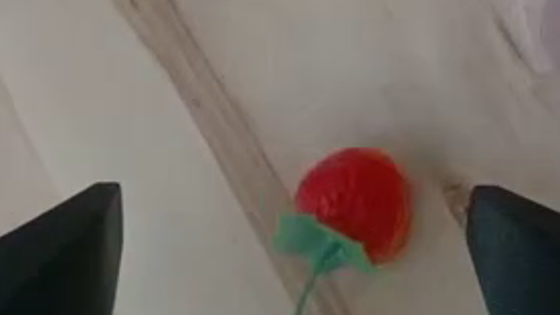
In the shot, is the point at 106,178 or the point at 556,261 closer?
the point at 556,261

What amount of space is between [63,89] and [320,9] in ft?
0.24

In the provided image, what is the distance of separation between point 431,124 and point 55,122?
3.90 inches

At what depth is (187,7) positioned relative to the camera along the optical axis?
0.17 metres

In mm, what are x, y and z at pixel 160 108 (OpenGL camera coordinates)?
(-31, 13, -170)

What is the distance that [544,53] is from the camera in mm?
151

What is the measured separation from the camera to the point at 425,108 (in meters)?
0.16

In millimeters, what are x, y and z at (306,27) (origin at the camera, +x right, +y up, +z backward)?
(6, 33, -162)

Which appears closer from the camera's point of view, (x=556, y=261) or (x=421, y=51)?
(x=556, y=261)

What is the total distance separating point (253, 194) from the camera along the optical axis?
0.17 metres

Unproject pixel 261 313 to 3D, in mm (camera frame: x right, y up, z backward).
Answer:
(-5, -38, -167)

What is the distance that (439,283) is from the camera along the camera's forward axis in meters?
0.16

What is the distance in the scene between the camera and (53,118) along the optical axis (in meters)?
0.18

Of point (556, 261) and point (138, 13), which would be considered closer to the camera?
point (556, 261)

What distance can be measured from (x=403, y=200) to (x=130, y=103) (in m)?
0.07

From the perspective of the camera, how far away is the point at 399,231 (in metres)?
0.15

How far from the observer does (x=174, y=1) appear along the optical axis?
6.62 inches

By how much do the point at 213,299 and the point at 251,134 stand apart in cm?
4.3

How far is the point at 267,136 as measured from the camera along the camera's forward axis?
165 mm

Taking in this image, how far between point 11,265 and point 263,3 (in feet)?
0.35

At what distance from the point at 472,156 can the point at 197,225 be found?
0.07 m
